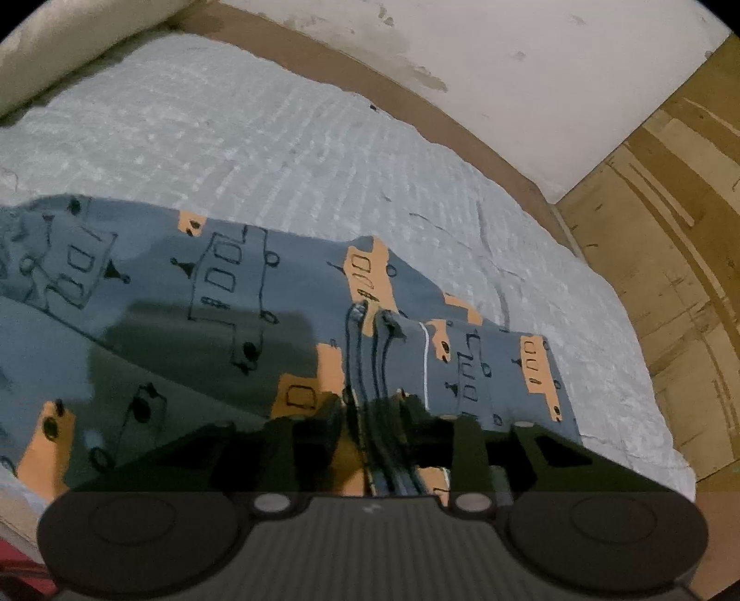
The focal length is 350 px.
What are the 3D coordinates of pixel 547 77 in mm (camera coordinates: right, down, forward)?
(695, -977, 983)

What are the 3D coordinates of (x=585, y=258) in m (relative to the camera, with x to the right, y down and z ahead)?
(0.833, -0.249, 1.154)

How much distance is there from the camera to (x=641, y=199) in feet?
3.13

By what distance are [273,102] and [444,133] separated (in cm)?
74.6

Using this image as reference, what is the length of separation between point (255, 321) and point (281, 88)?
391 mm

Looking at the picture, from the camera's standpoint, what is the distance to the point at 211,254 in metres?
0.17

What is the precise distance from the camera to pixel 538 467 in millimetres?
68

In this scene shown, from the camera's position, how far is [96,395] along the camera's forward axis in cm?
9.7

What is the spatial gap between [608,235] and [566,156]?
43.8cm

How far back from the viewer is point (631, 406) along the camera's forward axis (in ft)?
1.55

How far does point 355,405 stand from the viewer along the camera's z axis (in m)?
0.17

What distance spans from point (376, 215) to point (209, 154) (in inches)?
6.55

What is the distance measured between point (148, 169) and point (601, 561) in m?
0.30

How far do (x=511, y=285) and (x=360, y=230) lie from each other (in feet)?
0.71

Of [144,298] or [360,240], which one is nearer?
[144,298]

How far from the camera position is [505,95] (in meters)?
1.08

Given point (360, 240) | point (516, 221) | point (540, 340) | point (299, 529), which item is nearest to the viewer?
point (299, 529)

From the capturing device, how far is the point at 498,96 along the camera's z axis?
109.7 centimetres

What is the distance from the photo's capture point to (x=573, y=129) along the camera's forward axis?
1131 millimetres

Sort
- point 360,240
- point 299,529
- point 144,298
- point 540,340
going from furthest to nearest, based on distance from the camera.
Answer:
point 540,340
point 360,240
point 144,298
point 299,529

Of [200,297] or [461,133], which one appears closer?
[200,297]

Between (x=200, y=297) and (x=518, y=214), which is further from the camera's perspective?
(x=518, y=214)

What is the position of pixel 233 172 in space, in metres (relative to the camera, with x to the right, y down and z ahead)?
(-0.113, -0.120, 0.243)
